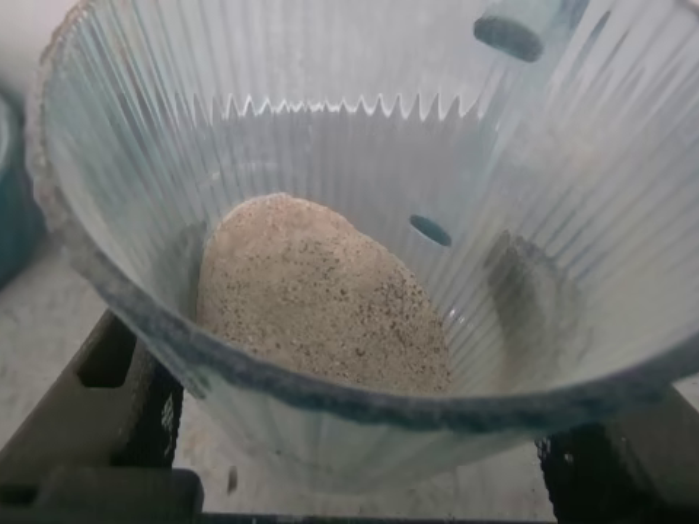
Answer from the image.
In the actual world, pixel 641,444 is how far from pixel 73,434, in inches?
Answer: 3.4
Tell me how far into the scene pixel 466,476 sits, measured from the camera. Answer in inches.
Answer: 9.1
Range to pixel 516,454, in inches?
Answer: 9.4
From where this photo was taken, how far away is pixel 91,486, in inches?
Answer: 2.3
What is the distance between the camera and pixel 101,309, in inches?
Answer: 10.1
